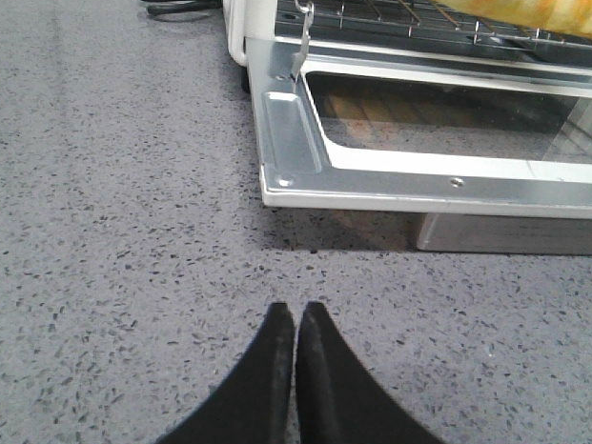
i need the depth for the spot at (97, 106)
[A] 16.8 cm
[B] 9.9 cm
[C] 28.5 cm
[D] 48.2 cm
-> [C] 28.5 cm
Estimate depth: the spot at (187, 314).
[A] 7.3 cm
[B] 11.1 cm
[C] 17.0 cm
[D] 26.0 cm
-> [C] 17.0 cm
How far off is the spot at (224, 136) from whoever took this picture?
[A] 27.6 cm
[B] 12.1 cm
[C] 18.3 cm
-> [A] 27.6 cm
